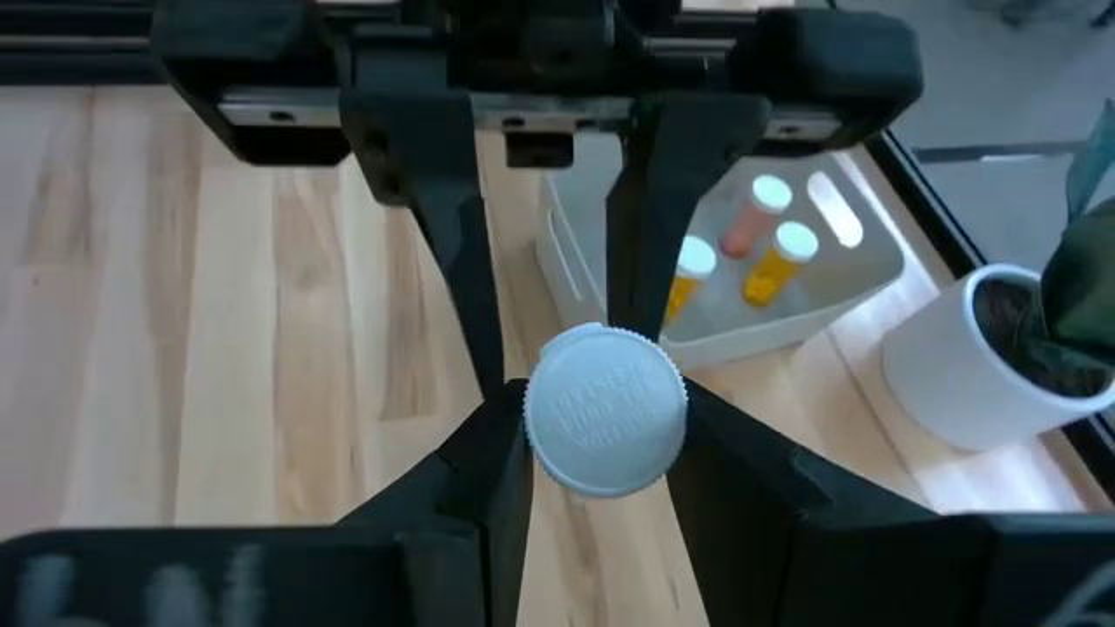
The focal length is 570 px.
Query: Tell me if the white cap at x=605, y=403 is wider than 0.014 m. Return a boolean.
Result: true
